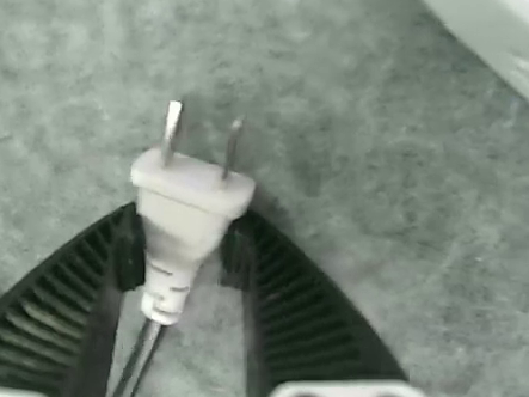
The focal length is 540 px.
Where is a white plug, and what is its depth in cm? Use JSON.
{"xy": [191, 197], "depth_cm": 10.6}
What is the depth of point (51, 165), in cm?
12.4
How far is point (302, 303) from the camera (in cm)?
9.4
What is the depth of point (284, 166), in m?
0.12
